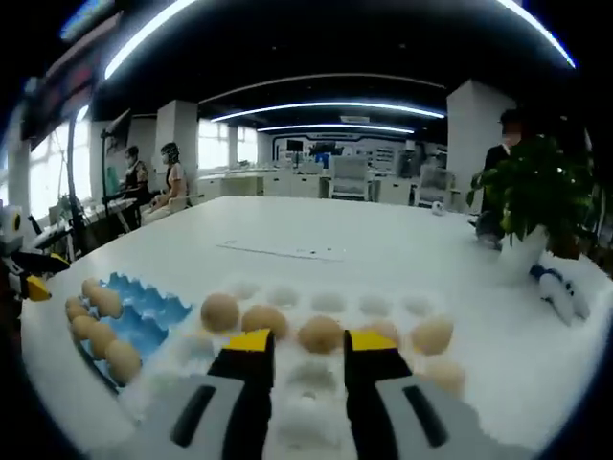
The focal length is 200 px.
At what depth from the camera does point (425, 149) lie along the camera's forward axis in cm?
524.8

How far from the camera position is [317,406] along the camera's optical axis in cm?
10.2

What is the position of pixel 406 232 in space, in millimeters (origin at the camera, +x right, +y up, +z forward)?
(272, 13, 516)

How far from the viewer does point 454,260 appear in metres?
0.354

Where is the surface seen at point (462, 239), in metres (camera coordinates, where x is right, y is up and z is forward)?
(0.450, -0.006, 0.468)

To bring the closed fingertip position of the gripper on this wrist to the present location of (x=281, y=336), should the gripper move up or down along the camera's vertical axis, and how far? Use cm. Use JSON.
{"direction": "down", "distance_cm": 3.2}

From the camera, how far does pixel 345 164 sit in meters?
2.267

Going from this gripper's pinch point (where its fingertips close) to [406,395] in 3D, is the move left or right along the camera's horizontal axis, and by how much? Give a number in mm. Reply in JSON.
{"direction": "right", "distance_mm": 20}

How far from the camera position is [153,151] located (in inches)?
129.54

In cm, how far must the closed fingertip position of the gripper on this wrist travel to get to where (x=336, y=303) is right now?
9.1

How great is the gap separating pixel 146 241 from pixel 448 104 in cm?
427.1

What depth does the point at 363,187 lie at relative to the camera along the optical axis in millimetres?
2318

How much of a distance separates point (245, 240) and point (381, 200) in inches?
87.62

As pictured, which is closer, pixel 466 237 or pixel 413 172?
pixel 466 237

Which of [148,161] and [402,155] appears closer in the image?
[402,155]

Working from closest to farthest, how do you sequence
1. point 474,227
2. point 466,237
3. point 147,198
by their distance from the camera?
point 466,237 < point 474,227 < point 147,198

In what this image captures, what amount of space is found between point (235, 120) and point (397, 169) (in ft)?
17.192

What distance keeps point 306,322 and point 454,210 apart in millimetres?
2776

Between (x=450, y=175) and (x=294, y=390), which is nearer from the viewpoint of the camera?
(x=294, y=390)

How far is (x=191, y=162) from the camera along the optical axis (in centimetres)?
365.0

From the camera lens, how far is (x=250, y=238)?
475mm

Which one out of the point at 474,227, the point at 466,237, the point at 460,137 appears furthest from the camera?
the point at 460,137

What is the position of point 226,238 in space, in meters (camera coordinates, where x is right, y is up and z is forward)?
(-0.206, -0.003, 0.475)

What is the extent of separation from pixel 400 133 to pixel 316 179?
482.7cm

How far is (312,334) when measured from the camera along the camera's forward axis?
6.16 inches

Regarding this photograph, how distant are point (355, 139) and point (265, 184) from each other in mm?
4468

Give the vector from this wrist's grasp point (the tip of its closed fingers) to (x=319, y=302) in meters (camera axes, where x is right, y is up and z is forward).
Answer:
(0.000, -0.017, 0.088)
